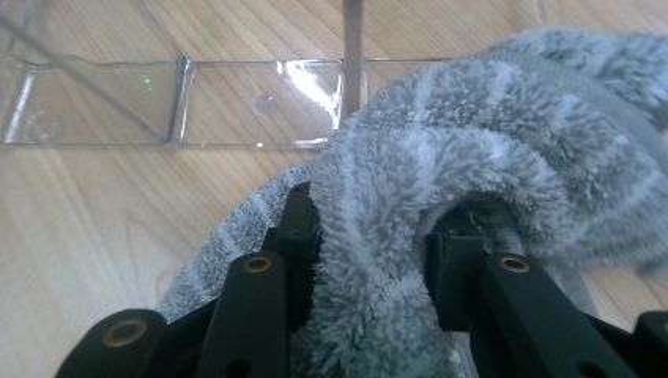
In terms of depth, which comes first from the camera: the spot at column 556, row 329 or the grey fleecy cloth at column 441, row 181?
The spot at column 556, row 329.
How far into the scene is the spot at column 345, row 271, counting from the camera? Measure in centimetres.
7.9 cm.
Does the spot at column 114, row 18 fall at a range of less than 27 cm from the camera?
Yes.
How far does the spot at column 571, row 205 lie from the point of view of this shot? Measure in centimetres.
8.7 cm.
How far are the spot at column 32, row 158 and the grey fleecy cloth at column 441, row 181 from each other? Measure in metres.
0.175 m.
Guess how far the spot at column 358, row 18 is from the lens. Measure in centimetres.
16.2 cm.
